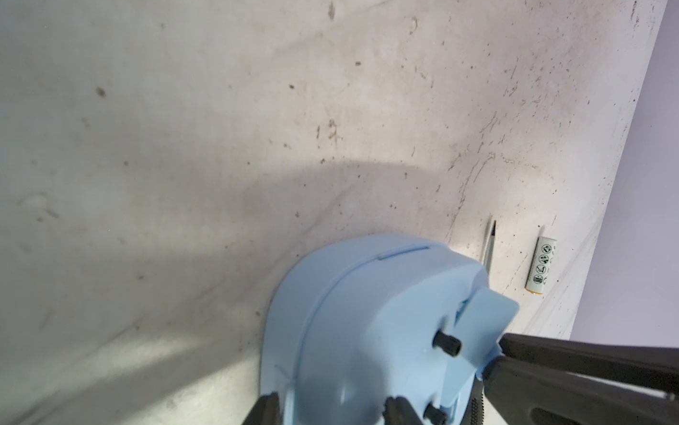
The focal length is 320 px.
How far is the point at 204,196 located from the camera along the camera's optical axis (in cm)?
8.6

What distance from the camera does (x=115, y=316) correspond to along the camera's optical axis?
77mm

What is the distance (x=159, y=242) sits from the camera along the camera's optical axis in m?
0.081

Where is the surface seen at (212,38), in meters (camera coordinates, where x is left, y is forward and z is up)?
(0.031, 0.080, 0.039)

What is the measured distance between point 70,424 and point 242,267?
53 millimetres

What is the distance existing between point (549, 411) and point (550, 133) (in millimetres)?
217

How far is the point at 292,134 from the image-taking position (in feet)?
0.328

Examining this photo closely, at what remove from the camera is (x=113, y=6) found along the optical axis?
0.219 ft

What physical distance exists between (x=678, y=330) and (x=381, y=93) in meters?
0.648

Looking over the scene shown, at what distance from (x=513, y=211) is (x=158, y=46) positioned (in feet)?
0.787

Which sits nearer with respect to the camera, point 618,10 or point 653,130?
point 618,10

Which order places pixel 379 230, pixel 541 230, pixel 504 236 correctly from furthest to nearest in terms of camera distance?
1. pixel 541 230
2. pixel 504 236
3. pixel 379 230

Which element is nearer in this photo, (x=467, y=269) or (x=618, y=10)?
(x=467, y=269)

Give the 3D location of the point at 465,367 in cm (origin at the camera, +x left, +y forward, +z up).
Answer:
(-4.9, 12.3, -5.7)

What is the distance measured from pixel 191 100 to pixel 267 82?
2.1cm

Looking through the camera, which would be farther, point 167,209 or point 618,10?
point 618,10

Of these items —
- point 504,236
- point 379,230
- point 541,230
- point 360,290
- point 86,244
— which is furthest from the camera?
point 541,230

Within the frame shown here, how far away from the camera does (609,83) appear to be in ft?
1.145

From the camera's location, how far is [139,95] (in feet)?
0.237

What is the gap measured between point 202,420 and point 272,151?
0.082 metres

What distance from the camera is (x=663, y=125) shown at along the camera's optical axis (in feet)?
1.630

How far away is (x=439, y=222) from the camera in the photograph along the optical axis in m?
0.171

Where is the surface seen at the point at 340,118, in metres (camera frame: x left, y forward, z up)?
(0.000, 0.111, 0.029)
